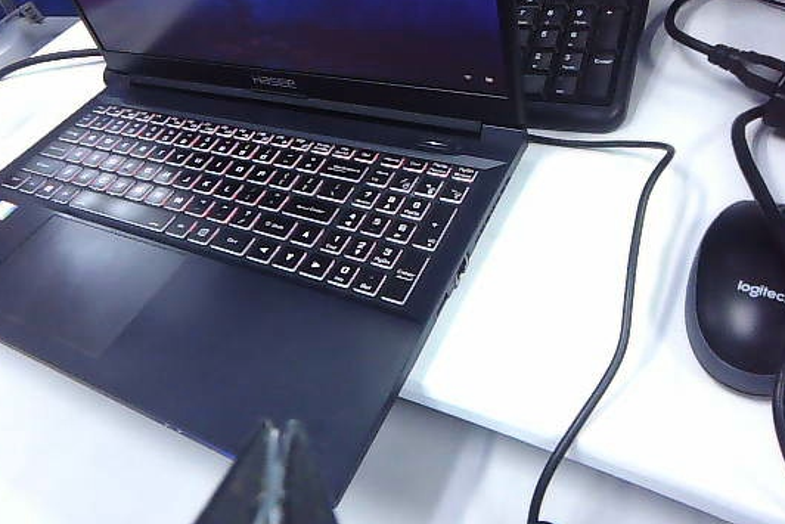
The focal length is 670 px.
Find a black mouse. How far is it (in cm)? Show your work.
Position in the image: (742, 307)
Endpoints: (710, 373), (771, 239)
Size in the image = √((771 − 710)² + (373 − 239)²) = 147 px
True size ≈ 6.3 cm
Depth = focal length × true size / size in the image = 670 × 6.3 / 147 = 28.7 cm
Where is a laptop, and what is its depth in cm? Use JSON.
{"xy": [232, 245], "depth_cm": 38.9}
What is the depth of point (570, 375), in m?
0.298
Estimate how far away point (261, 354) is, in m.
0.326
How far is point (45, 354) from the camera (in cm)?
35.7
